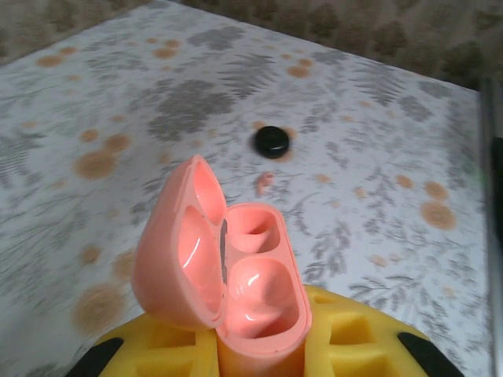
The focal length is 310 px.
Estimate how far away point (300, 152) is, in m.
0.400
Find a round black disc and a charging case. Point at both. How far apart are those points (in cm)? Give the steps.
Round black disc: pixel (273, 141), depth ≈ 38.1 cm
Charging case: pixel (236, 268), depth ≈ 7.8 cm
Gap in the image plane ≈ 8.4 cm
Depth gap = 38.1 − 7.8 = 30.3 cm
Distance = √(gap in the image plane² + depth gap²) = √(8.4² + 30.3²) = 31.4 cm
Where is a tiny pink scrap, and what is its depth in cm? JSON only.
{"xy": [265, 183], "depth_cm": 35.9}
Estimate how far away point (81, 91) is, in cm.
44.6
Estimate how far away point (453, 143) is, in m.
0.444
